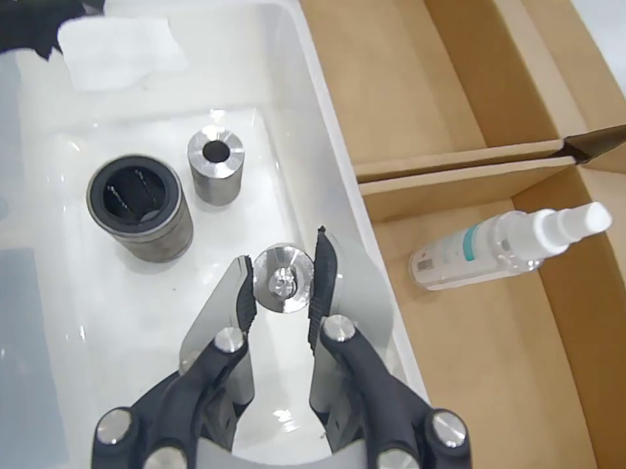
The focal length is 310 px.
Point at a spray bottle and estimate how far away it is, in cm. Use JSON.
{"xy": [495, 245], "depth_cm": 18.4}
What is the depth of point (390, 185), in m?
0.209
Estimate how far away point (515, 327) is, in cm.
28.0
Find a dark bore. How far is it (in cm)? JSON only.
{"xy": [216, 152], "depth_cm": 21.5}
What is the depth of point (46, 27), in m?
0.165
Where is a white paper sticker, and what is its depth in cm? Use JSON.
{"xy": [117, 57], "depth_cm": 19.6}
